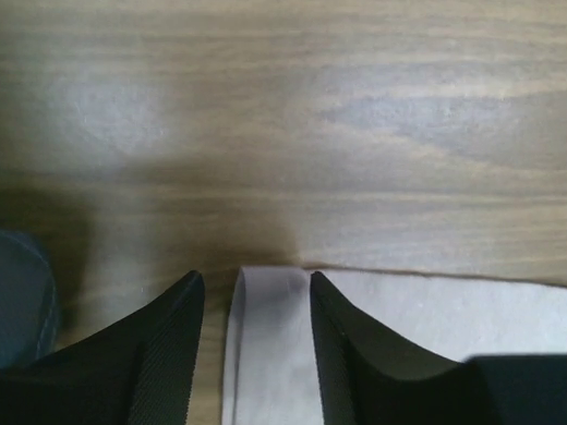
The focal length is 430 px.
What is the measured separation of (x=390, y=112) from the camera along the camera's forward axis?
155 mm

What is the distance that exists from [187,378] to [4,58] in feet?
0.364

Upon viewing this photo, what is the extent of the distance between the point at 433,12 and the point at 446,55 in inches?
0.59

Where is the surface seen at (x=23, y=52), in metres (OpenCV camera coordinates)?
(-0.080, -0.049, 0.130)

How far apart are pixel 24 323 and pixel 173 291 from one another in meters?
0.039

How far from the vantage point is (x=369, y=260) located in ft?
0.553

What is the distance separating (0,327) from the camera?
0.087 meters

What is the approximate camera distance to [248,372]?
17.1 cm

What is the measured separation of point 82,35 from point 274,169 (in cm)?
7.4

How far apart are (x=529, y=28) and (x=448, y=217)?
0.240ft

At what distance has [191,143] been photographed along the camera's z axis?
0.145 m

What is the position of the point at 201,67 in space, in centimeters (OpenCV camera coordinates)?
(-2.7, -4.7, 14.0)

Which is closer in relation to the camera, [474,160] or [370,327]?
[370,327]

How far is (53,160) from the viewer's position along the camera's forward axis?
13.9 centimetres

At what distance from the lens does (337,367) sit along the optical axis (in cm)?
6.9

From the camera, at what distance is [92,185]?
0.143 meters

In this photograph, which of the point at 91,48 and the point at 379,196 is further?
the point at 379,196

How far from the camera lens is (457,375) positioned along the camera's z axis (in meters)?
0.032

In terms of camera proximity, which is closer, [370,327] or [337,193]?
[370,327]

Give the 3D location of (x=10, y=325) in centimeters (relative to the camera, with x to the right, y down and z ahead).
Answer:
(-5.9, 2.4, 8.9)

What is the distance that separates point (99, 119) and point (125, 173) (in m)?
0.019

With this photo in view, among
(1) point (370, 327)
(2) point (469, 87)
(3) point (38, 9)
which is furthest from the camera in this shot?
(2) point (469, 87)

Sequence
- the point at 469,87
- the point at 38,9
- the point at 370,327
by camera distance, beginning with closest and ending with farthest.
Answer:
1. the point at 370,327
2. the point at 38,9
3. the point at 469,87
